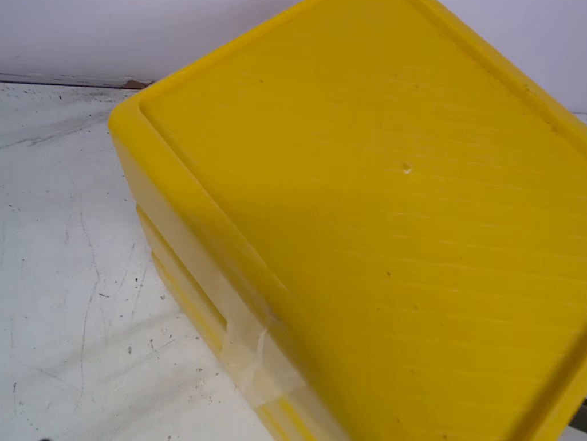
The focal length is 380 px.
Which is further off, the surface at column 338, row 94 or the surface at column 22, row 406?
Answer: The surface at column 22, row 406 is the farther one.
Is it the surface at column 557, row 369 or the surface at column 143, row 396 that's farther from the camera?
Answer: Probably the surface at column 143, row 396.
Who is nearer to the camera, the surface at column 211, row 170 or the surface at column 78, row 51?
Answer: Pretty sure it's the surface at column 211, row 170.
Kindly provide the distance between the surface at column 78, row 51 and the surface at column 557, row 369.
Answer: Just about 47.7 centimetres.
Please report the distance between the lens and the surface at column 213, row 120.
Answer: Its depth is about 17.2 centimetres.
